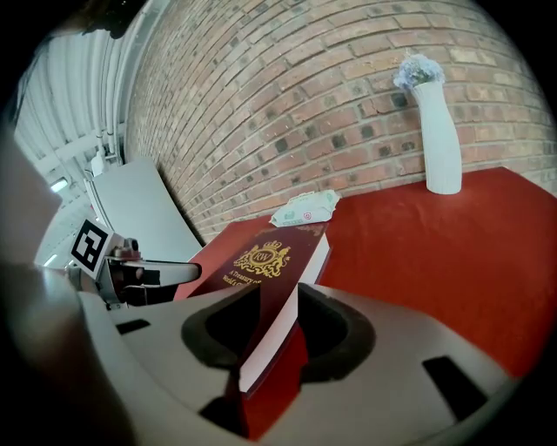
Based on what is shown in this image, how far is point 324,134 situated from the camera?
329mm

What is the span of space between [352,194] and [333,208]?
13.7cm

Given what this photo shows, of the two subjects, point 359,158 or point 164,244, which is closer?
point 359,158

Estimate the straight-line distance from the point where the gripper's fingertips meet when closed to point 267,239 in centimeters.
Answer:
12.7

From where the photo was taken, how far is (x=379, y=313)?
47 mm

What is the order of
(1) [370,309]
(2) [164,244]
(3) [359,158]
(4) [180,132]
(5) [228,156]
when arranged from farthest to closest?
(2) [164,244] → (4) [180,132] → (5) [228,156] → (3) [359,158] → (1) [370,309]

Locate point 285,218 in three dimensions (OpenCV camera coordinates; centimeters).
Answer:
(1.9, -0.9, 36.3)

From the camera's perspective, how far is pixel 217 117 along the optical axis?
1.407 ft

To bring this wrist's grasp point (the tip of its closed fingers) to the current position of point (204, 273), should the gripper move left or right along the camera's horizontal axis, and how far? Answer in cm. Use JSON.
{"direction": "left", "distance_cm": 21.3}

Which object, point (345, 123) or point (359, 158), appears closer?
point (345, 123)

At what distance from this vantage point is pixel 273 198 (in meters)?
0.526

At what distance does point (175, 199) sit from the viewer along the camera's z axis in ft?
3.192

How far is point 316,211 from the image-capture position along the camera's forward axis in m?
0.308

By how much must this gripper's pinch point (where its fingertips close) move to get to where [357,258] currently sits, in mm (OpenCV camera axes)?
(132, 5, 79)

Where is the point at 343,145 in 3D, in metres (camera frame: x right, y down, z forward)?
(0.185, -0.217, 0.321)

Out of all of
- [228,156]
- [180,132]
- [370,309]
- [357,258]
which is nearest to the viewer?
[370,309]

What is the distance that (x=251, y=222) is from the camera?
23.02 inches

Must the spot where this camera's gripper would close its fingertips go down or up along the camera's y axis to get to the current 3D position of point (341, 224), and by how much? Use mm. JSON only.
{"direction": "up", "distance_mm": 46}

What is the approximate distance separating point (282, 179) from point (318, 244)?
34.8cm

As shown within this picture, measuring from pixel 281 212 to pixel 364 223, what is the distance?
0.218m

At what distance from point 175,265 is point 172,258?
0.959 metres

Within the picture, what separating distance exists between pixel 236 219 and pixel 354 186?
0.588 m

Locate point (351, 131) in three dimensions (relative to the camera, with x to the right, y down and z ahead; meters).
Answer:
(0.200, -0.246, 0.293)

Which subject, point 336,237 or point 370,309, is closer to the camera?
point 370,309

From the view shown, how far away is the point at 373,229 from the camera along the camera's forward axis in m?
0.218

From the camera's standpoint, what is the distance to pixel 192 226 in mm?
1067

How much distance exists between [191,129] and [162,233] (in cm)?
73.5
